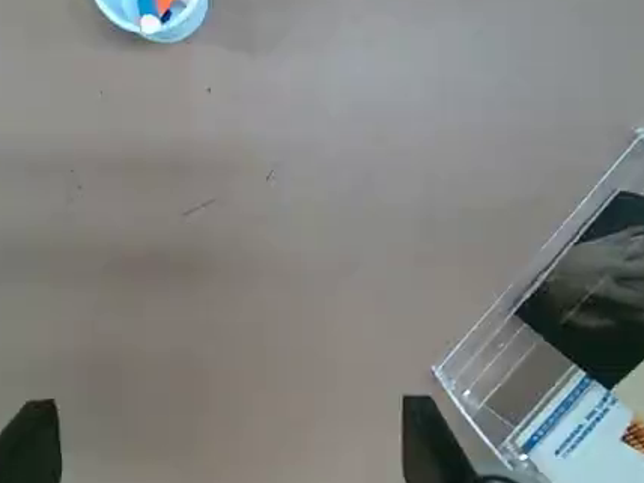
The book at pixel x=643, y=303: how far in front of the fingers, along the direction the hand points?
About 30.5 cm along the axis.
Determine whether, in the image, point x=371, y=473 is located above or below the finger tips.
In the image, point x=371, y=473 is below the finger tips.
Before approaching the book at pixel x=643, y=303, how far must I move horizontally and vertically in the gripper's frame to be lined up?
You'd move 30.9 cm to the right and 6.7 cm down.
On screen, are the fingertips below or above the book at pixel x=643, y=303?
The fingertips appear below the book at pixel x=643, y=303 in the photo.
